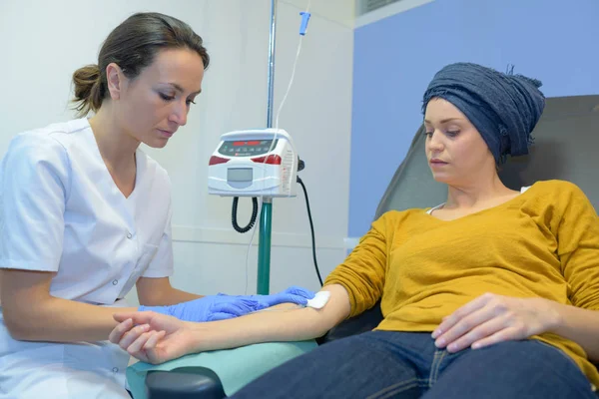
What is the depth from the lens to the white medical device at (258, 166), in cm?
169.9
